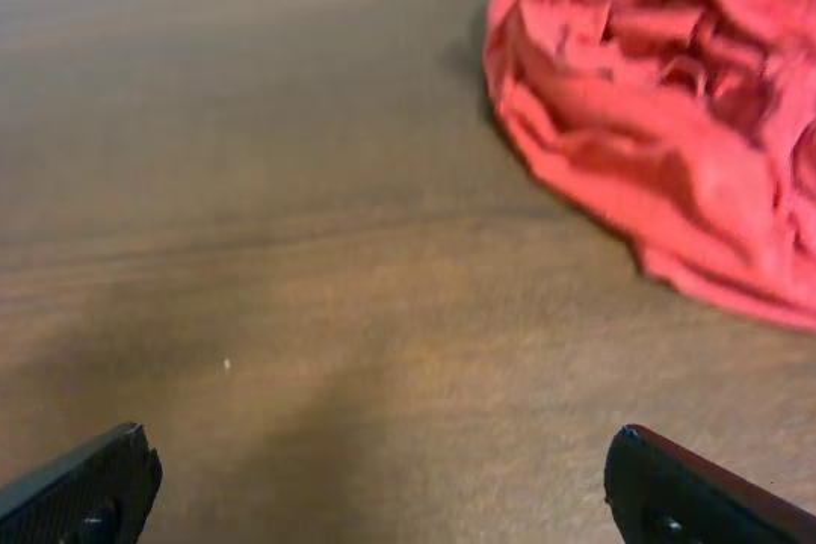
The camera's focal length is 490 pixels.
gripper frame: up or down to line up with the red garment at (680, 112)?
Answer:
The gripper should go up.
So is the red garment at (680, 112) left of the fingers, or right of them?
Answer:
The red garment? right.
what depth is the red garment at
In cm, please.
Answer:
The red garment sits about 24.2 cm away.
